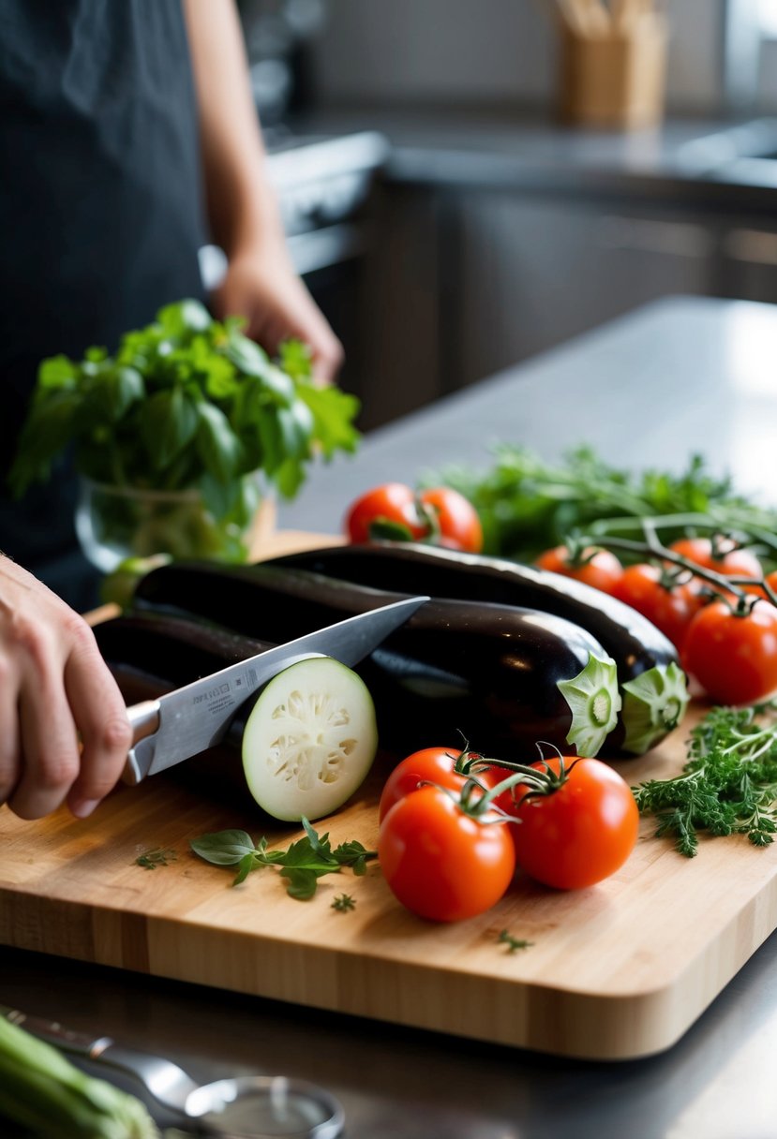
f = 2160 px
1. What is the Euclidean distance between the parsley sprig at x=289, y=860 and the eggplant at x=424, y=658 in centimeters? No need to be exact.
Roughly 13 centimetres in a straight line.
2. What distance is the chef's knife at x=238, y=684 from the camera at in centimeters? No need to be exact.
The chef's knife at x=238, y=684 sits about 95 centimetres away.
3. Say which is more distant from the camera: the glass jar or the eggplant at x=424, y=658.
The glass jar lies farther out.
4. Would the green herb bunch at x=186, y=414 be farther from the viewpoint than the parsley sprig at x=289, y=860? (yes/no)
Yes.
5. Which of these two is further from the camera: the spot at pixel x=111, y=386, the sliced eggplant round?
The spot at pixel x=111, y=386 is further.
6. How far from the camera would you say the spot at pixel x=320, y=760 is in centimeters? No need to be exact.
It's about 97 centimetres away.
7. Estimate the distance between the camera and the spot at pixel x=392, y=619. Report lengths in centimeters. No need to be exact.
That's 102 centimetres.
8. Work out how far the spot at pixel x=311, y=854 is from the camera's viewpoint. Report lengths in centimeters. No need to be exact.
The depth is 93 centimetres.
